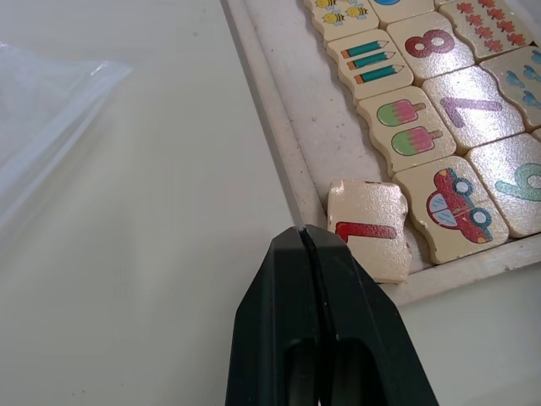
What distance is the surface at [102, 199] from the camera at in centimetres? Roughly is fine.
around 14 centimeters
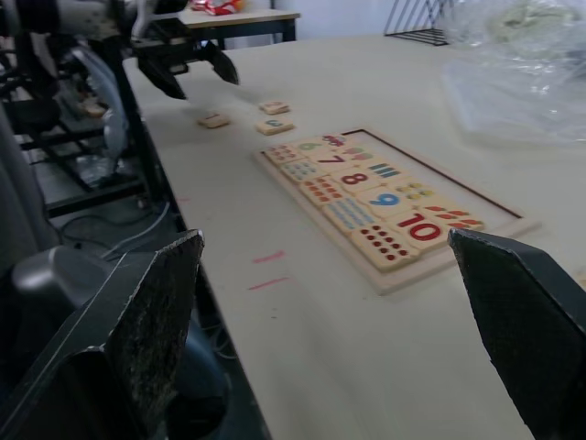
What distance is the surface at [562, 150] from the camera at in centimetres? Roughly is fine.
around 32 centimeters
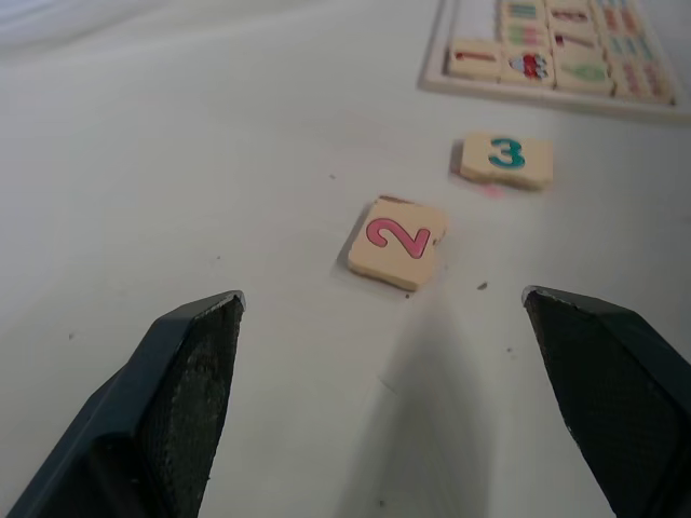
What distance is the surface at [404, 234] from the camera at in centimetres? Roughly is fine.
around 15 centimeters
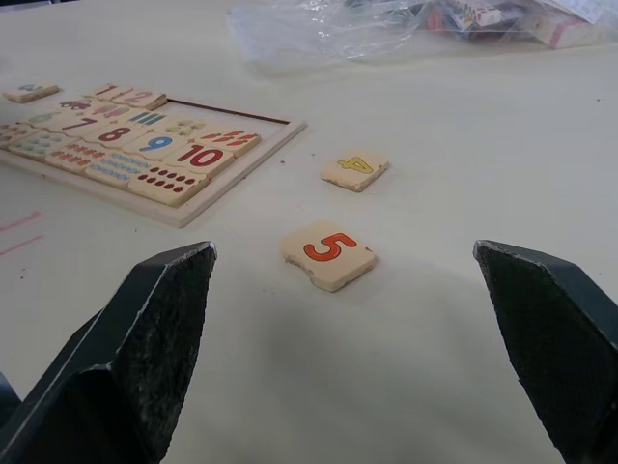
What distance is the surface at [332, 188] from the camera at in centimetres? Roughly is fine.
around 20 centimeters
